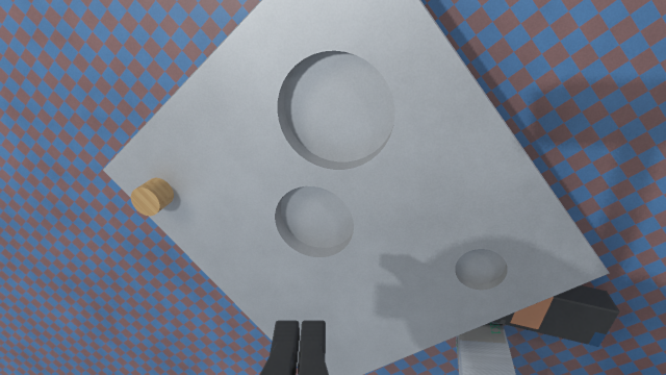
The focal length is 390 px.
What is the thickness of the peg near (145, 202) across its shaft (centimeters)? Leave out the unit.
1.6
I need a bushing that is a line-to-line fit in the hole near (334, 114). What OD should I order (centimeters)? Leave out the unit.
5.1
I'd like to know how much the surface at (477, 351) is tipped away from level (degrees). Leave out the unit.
90
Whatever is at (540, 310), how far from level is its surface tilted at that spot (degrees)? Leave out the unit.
0
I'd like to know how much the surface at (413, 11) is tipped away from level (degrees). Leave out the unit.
0
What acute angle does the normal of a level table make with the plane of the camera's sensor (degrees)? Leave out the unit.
63
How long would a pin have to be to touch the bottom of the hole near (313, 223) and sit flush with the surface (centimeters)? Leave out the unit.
0.9
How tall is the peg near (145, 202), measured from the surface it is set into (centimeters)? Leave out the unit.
1.2
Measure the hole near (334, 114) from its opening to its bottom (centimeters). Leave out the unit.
1.0
